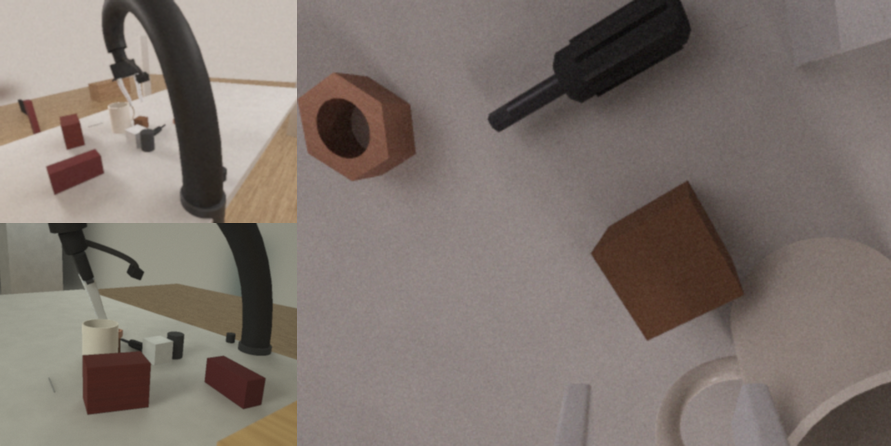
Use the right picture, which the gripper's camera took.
from the fingertips, is the nut under 10 cm away
no
What direction, left or right, puts the gripper in line with the screwdriver?
Hmm, left.
Along the tool's pointing axis, how far past the tip is the screwdriver? A rough figure will do.
10 cm forward.
